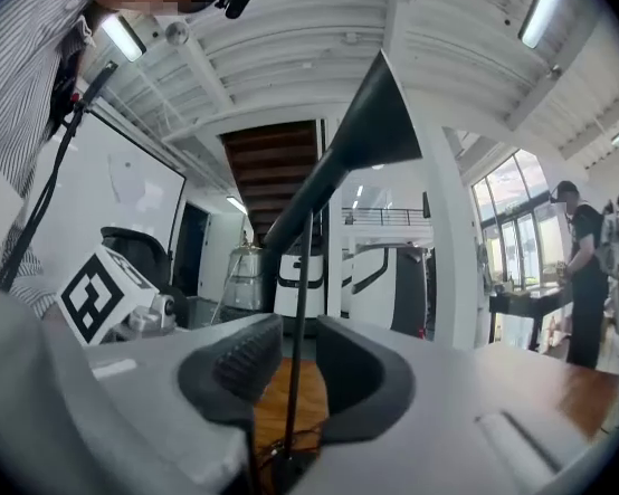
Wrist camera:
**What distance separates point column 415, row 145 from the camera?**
14 centimetres

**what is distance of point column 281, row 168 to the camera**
217 centimetres

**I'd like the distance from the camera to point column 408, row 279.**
137 centimetres

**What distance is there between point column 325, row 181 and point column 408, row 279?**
150 centimetres

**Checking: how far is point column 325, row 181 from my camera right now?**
20 centimetres

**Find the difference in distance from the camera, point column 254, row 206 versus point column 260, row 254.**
35 centimetres

